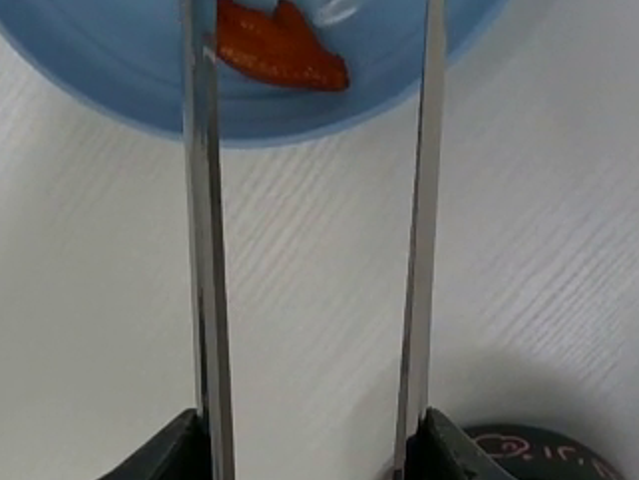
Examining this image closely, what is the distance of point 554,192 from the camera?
0.905ft

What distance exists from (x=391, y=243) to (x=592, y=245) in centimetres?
7.2

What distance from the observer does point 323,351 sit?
29.9 cm

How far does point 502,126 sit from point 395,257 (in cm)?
6.0

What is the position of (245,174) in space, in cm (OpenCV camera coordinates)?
(-2.7, -2.3, 28.6)

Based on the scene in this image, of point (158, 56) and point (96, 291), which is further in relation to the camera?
point (96, 291)

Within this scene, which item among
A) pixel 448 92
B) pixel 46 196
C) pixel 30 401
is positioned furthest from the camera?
pixel 30 401

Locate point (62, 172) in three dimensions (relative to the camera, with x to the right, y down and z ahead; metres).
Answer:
(-0.095, -0.025, 0.294)

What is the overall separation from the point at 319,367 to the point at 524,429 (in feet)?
0.27

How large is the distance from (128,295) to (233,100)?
89 millimetres

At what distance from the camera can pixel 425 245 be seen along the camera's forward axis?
11.12 inches

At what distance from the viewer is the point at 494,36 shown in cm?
26.6

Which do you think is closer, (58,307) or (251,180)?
(251,180)

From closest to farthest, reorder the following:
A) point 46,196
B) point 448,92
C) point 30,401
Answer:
point 448,92 → point 46,196 → point 30,401

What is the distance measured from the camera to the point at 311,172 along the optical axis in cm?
28.3

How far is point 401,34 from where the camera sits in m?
0.26

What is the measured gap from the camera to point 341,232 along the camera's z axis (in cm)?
28.7

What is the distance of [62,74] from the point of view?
0.849ft

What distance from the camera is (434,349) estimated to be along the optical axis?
294 mm

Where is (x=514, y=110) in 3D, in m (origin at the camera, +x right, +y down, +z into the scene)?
(0.067, -0.044, 0.271)

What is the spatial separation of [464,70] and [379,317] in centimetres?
9.3

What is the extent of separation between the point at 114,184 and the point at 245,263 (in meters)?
0.06

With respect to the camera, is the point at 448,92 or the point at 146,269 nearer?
the point at 448,92
